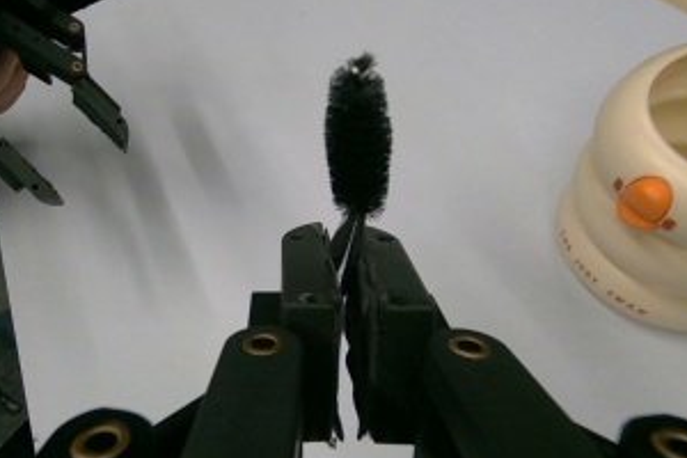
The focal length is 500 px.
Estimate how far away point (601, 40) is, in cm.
34.4
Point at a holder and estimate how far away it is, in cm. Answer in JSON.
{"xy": [681, 227], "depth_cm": 17.9}
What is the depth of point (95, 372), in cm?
29.4
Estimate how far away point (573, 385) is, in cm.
23.4
